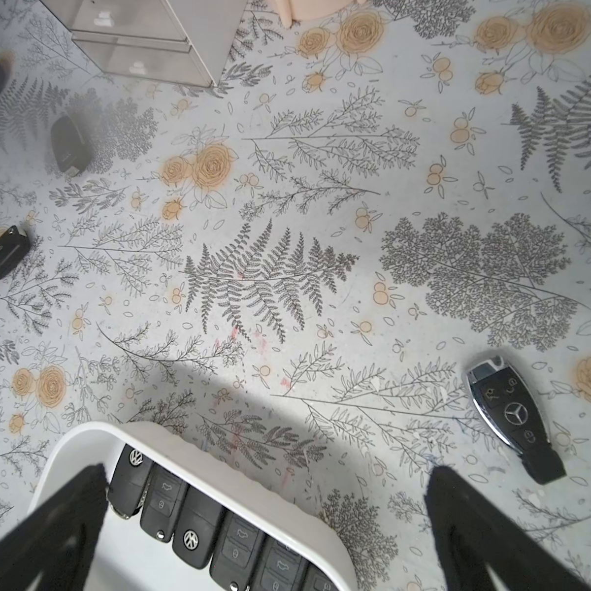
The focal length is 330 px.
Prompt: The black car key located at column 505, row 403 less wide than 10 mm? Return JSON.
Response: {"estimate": false}

